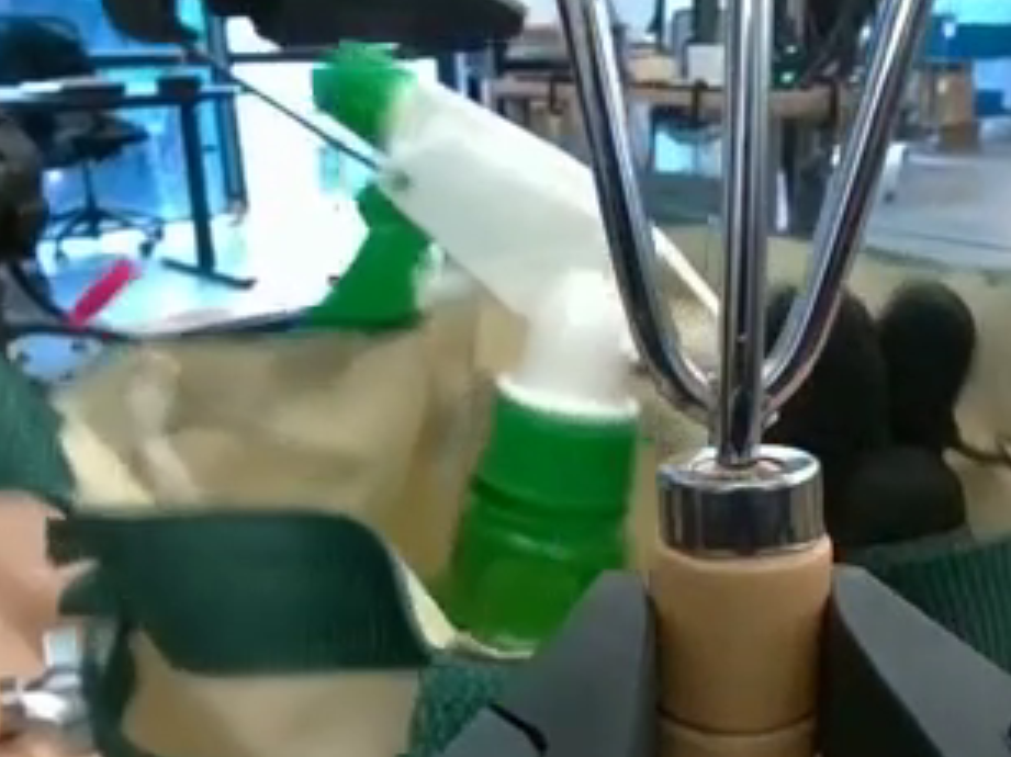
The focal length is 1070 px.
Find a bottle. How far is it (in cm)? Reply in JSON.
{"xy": [541, 528], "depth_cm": 19.6}
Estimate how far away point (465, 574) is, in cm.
20.1
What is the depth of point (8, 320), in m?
0.510
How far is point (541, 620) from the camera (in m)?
0.199
